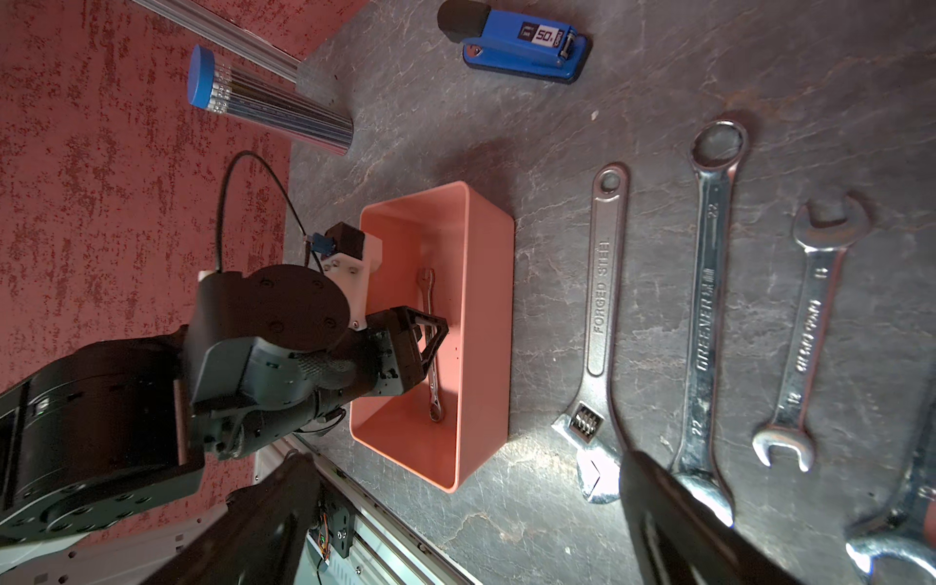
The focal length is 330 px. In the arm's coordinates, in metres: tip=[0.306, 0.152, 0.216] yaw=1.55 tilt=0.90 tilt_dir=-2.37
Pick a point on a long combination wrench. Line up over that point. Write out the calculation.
Long combination wrench: at (723, 135)
Going straight down, the gripper lands at: (645, 387)
Error right in the picture ≈ 0.059 m
Error up in the picture ≈ 0.164 m
Picture right, in the arm's axes = (cos(yaw), sin(yaw)) = (cos(1.55), sin(1.55)) = (0.021, 1.000)
Picture up, in the arm's axes = (-sin(yaw), cos(yaw)) = (-1.000, 0.021)
Move = error right · picture right + error up · picture up = 0.059 · (0.021, 1.000) + 0.164 · (-1.000, 0.021) = (-0.163, 0.062) m
Target = tip + move = (0.306, 0.152) + (-0.163, 0.062) = (0.143, 0.214) m
Distance to move = √((-0.163)² + 0.062²) = 0.174 m
Lined up already (within 0.02 m)? 0.174 ≥ 0.02, so no
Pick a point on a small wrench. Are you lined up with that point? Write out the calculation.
Small wrench: at (427, 275)
Going straight down, the gripper lands at: (645, 387)
Error right in the picture ≈ -0.231 m
Error up in the picture ≈ 0.102 m
Picture right, in the arm's axes = (cos(yaw), sin(yaw)) = (cos(1.55), sin(1.55)) = (0.021, 1.000)
Picture up, in the arm's axes = (-sin(yaw), cos(yaw)) = (-1.000, 0.021)
Move = error right · picture right + error up · picture up = -0.231 · (0.021, 1.000) + 0.102 · (-1.000, 0.021) = (-0.107, -0.229) m
Target = tip + move = (0.306, 0.152) + (-0.107, -0.229) = (0.199, -0.077) m
Distance to move = √((-0.107)² + (-0.229)²) = 0.253 m
Lined up (within 0.02 m)? 0.253 ≥ 0.02, so no
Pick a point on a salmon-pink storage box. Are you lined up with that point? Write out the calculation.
Salmon-pink storage box: at (443, 230)
Going straight down, the gripper lands at: (645, 387)
Error right in the picture ≈ -0.202 m
Error up in the picture ≈ 0.150 m
Picture right, in the arm's axes = (cos(yaw), sin(yaw)) = (cos(1.55), sin(1.55)) = (0.021, 1.000)
Picture up, in the arm's axes = (-sin(yaw), cos(yaw)) = (-1.000, 0.021)
Move = error right · picture right + error up · picture up = -0.202 · (0.021, 1.000) + 0.150 · (-1.000, 0.021) = (-0.154, -0.199) m
Target = tip + move = (0.306, 0.152) + (-0.154, -0.199) = (0.152, -0.047) m
Distance to move = √((-0.154)² + (-0.199)²) = 0.252 m
Lined up (within 0.02 m)? 0.252 ≥ 0.02, so no
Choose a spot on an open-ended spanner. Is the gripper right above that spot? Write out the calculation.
Open-ended spanner: at (824, 242)
Going straight down, the gripper lands at: (645, 387)
Error right in the picture ≈ 0.099 m
Error up in the picture ≈ 0.088 m
Picture right, in the arm's axes = (cos(yaw), sin(yaw)) = (cos(1.55), sin(1.55)) = (0.021, 1.000)
Picture up, in the arm's axes = (-sin(yaw), cos(yaw)) = (-1.000, 0.021)
Move = error right · picture right + error up · picture up = 0.099 · (0.021, 1.000) + 0.088 · (-1.000, 0.021) = (-0.086, 0.101) m
Target = tip + move = (0.306, 0.152) + (-0.086, 0.101) = (0.220, 0.253) m
Distance to move = √((-0.086)² + 0.101²) = 0.133 m
Lined up (within 0.02 m)? 0.133 ≥ 0.02, so no
